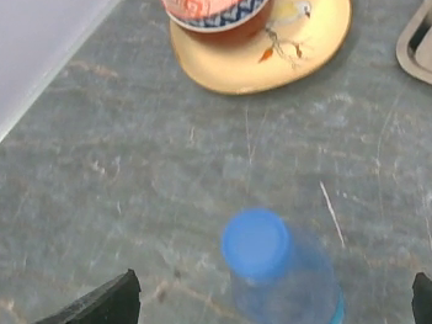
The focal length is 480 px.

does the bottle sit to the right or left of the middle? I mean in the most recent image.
right

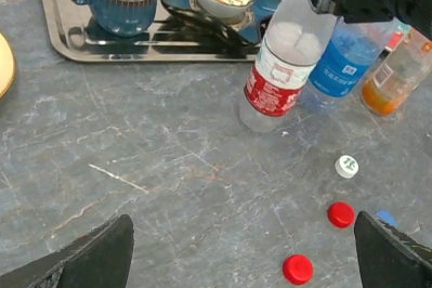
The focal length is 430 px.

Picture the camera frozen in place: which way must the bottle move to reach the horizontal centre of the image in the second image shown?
left

